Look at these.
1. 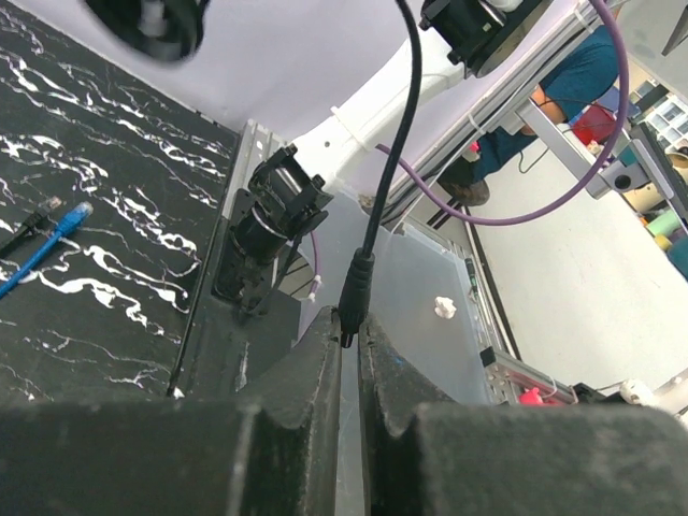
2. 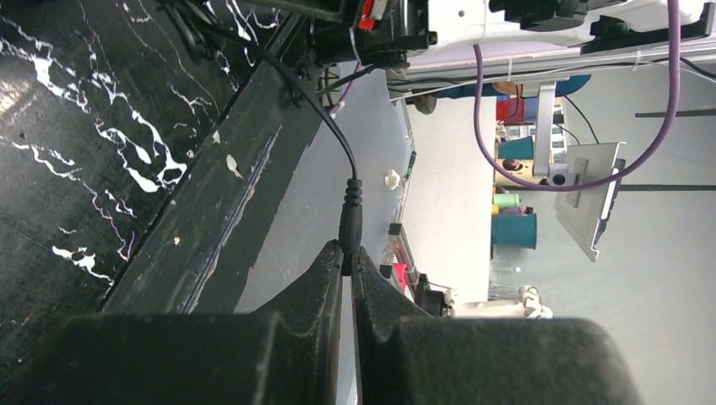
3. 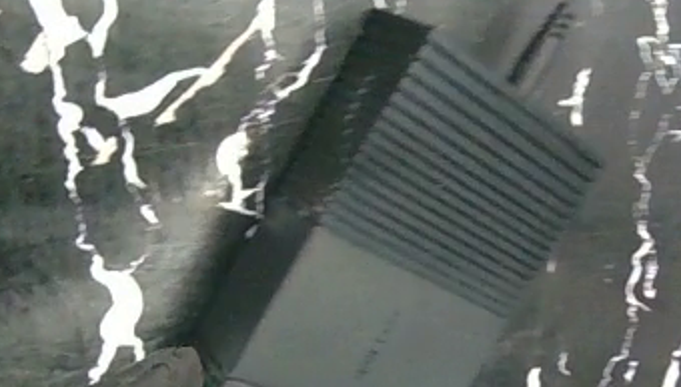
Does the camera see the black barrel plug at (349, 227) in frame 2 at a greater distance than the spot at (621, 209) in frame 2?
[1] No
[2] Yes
[1]
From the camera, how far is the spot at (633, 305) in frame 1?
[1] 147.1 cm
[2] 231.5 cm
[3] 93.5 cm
[2]
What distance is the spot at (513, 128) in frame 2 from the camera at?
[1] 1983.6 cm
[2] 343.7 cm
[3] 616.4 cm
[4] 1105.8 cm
[2]
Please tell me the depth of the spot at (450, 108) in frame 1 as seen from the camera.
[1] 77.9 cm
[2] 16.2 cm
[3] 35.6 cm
[1]
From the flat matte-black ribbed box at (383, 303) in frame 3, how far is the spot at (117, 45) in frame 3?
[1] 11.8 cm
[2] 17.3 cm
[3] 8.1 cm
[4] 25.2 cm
[3]
